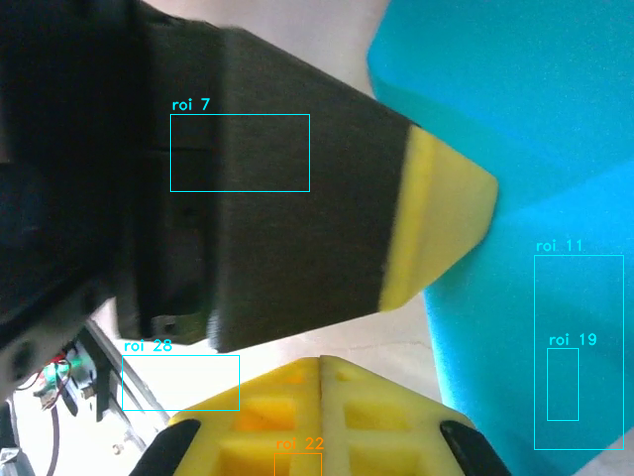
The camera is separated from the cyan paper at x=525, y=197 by 0.09 metres.
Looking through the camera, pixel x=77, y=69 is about 0.05 metres away.
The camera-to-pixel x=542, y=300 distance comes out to 0.09 metres.
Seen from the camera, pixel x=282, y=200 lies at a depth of 0.07 metres.
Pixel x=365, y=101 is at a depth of 0.06 metres.
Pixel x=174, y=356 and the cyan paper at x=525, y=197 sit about 0.20 metres from each other.
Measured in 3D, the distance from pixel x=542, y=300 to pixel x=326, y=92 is 0.07 metres.
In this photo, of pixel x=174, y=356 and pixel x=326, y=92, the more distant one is pixel x=174, y=356.
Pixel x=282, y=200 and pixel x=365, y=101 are 0.02 metres apart.
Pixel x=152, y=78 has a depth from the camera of 0.06 metres.
